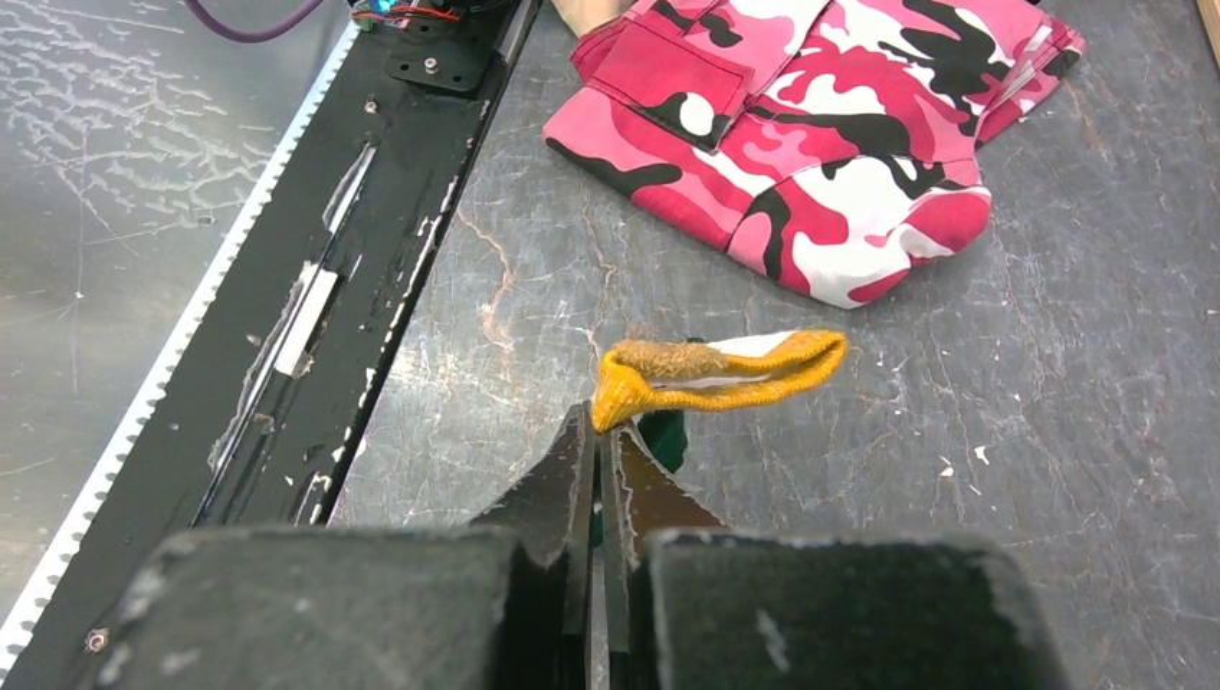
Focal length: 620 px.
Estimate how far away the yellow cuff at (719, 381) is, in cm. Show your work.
Physical size ≈ 1.5 cm
Opposite edges: (713, 343), (724, 410)
Size in pixels = sqrt((724 - 713)^2 + (410 - 343)^2) = 68 px
Depth = focal length * physical size / size in pixels = 620 * 1.5 / 68 = 13.7 cm
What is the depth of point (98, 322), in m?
0.372
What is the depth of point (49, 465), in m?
0.340
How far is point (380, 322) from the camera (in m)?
0.381
